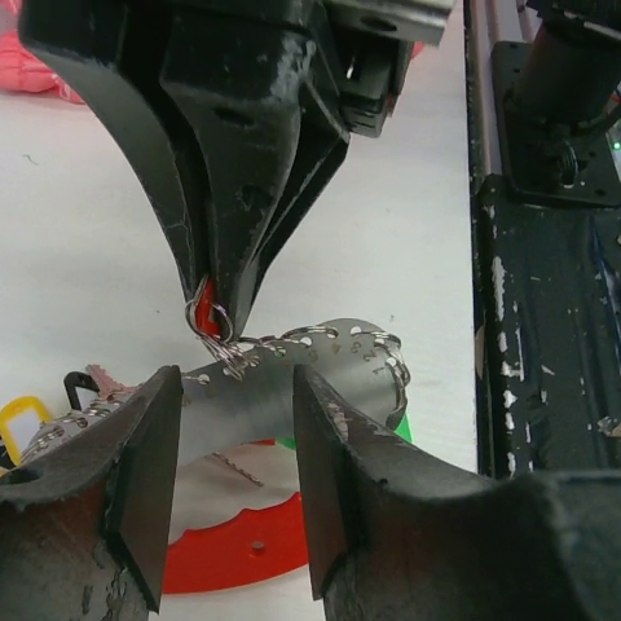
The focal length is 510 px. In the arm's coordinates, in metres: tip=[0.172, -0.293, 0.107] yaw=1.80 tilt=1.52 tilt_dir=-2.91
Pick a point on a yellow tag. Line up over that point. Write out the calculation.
Yellow tag: pixel (23, 414)
Where the gripper would land: (235, 374)
Error right in the image ≈ -0.104 m
Error up in the image ≈ 0.029 m, ignoring height (the point only appears below the landing spot because of the viewpoint)
Image right, in the arm's axes = (cos(yaw), sin(yaw)) = (cos(1.80), sin(1.80)) = (-0.227, 0.974)
Image up, in the arm's axes = (-sin(yaw), cos(yaw)) = (-0.974, -0.227)
Move = error right × image right + error up × image up = -0.104 × (-0.227, 0.974) + 0.029 × (-0.974, -0.227) = (-0.005, -0.108) m
Goal = tip + move = (0.172, -0.293) + (-0.005, -0.108) = (0.167, -0.401) m
Distance to move = √((-0.005)² + (-0.108)²) = 0.108 m
Lined up already (within 0.02 m)? 0.108 ≥ 0.02, so no
